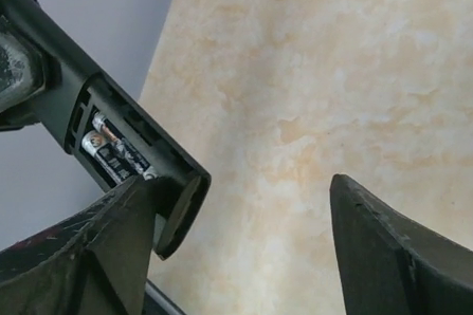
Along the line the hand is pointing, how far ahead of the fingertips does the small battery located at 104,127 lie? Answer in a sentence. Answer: The forward distance from the fingertips along the gripper's pointing direction to the small battery located at 104,127 is 0.024 m.
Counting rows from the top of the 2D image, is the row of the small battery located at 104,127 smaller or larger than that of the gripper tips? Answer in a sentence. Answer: The row number is smaller for the small battery located at 104,127.
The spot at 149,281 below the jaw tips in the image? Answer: Yes.
